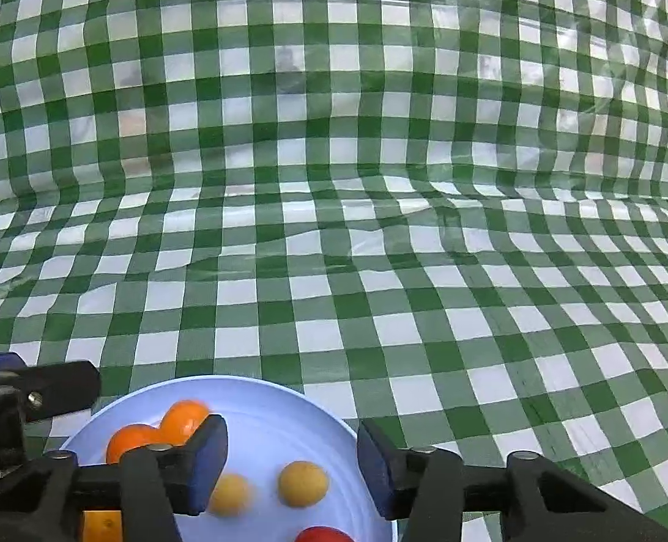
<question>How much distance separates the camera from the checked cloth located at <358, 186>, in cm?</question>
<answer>53.5 cm</answer>
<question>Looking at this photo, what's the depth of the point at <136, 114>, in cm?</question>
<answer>48.0 cm</answer>
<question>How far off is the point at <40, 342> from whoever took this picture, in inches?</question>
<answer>12.7 in</answer>
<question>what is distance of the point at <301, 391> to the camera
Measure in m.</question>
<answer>0.308 m</answer>
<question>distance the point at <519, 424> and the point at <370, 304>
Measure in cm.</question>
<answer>15.6 cm</answer>
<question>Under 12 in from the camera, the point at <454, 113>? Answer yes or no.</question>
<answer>no</answer>
